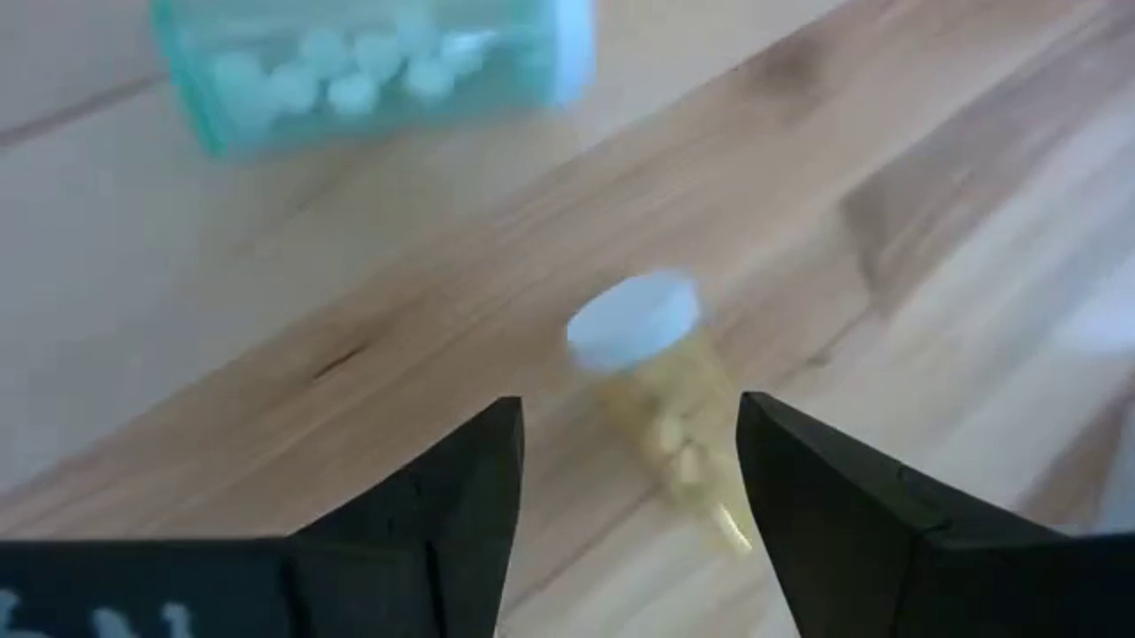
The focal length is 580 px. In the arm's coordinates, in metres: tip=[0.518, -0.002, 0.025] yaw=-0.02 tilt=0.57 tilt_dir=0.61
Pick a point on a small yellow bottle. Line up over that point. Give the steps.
Small yellow bottle: at (660, 385)
Spot straight below the gripper: (576, 401)
Error right in the image ≈ 0.021 m
Error up in the image ≈ 0.002 m
Image right, in the arm's axes = (cos(yaw), sin(yaw)) = (cos(-0.02), sin(-0.02)) = (1.000, -0.020)
Image up, in the arm's axes = (-sin(yaw), cos(yaw)) = (0.020, 1.000)
Move = error right × image right + error up × image up = 0.021 × (1.000, -0.020) + 0.002 × (0.020, 1.000) = (0.021, 0.002) m
New position = tip + move = (0.518, -0.002) + (0.021, 0.002) = (0.539, 0.000) m
Distance to move = √(0.021² + 0.002²) = 0.021 m
Lined up already (within 0.02 m)? 0.021 ≥ 0.02, so no
